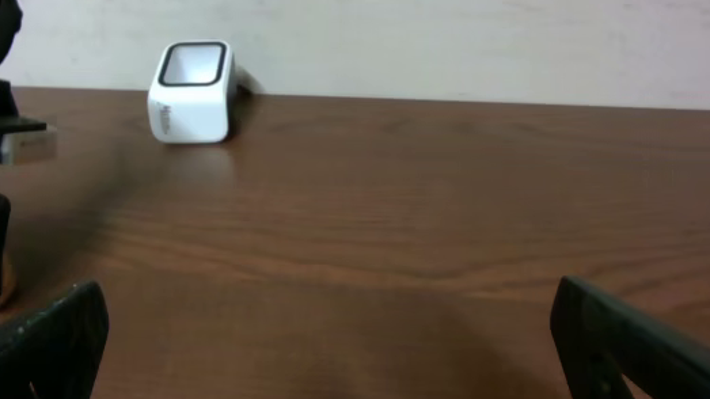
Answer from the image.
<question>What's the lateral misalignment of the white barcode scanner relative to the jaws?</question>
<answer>5.8 inches to the left.</answer>
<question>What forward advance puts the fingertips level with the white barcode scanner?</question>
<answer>15.3 inches.</answer>
